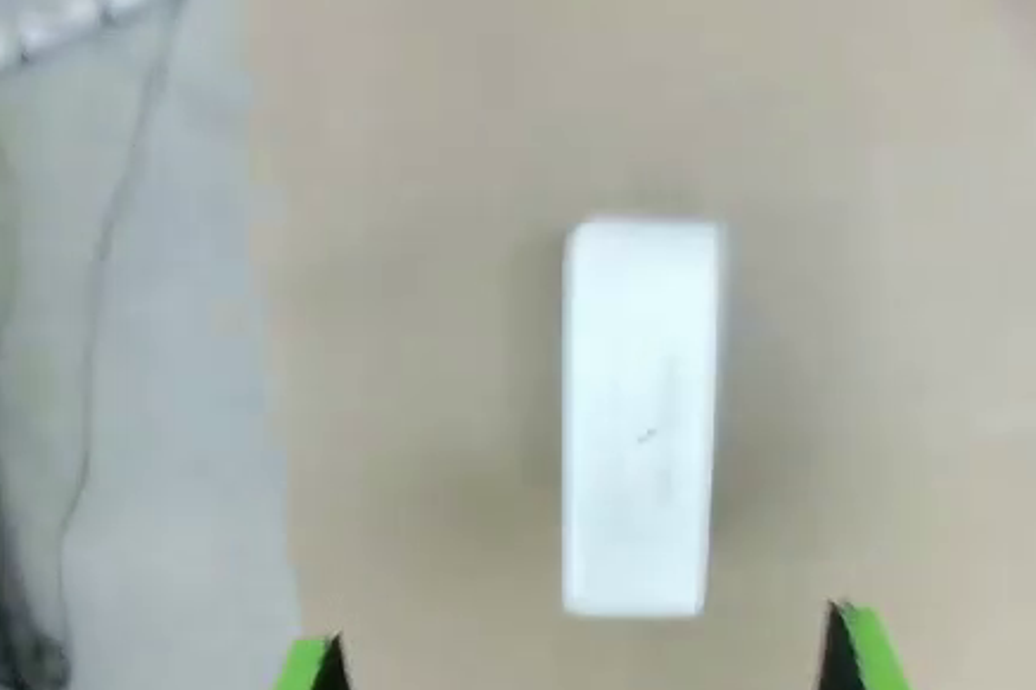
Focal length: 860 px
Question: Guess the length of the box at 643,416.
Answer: 13 cm

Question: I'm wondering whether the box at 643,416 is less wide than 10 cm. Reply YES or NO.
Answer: YES

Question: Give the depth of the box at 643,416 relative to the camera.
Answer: 27 cm

